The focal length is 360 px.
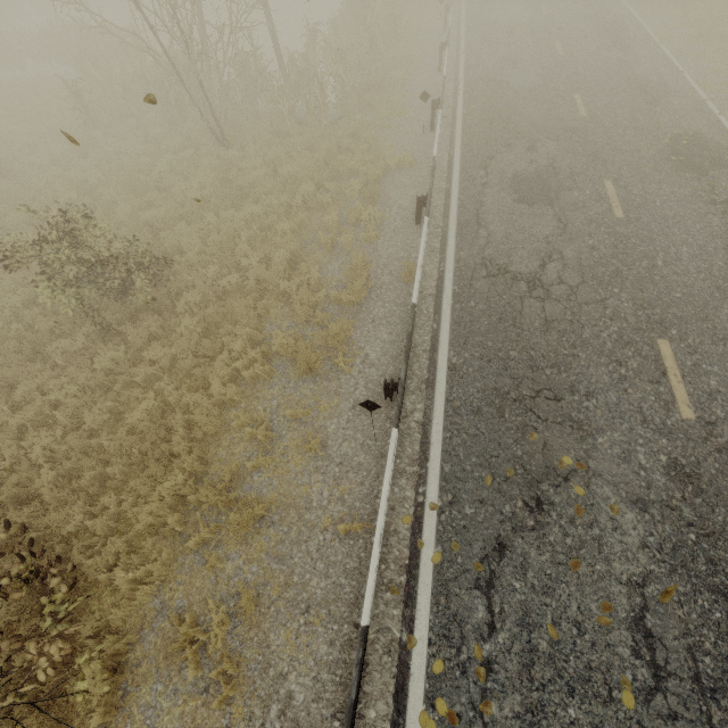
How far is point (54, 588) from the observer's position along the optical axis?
188 inches

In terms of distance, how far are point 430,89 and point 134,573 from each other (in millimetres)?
16898

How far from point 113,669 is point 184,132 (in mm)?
15597

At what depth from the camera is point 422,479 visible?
5473mm

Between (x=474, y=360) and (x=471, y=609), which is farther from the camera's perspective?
(x=474, y=360)

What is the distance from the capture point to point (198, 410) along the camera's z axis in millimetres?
6176

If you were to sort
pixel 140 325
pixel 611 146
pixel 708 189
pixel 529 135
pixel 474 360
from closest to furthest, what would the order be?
pixel 474 360 → pixel 140 325 → pixel 708 189 → pixel 611 146 → pixel 529 135

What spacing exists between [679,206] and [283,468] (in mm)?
10138

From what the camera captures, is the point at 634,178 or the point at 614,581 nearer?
the point at 614,581

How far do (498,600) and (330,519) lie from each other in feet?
7.77

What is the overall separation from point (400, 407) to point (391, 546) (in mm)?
1980

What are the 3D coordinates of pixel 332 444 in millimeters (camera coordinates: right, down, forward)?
(-520, 1334, 6055)

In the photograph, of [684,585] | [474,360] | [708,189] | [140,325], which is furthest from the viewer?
[708,189]

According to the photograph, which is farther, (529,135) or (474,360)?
(529,135)

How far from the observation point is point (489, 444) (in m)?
5.57

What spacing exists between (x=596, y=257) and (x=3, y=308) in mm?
13372

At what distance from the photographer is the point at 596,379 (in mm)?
5949

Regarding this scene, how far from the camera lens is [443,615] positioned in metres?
4.46

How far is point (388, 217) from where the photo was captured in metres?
9.45

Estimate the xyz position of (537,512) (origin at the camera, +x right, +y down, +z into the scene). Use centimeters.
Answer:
(236, 202, 495)

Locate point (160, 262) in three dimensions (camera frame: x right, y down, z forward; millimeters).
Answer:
(-4676, -2345, 8383)

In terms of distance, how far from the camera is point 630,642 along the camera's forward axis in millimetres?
4074

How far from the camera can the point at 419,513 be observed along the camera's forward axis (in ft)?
17.1
